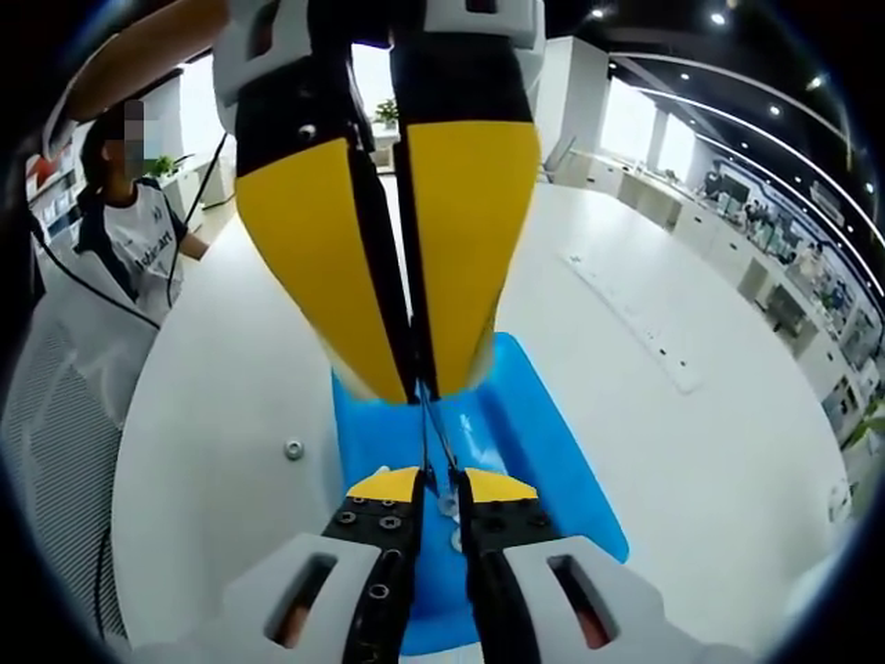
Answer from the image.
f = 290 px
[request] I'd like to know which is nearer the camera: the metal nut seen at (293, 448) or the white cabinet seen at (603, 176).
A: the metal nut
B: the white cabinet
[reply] A
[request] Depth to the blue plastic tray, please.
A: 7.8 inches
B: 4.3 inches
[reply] A
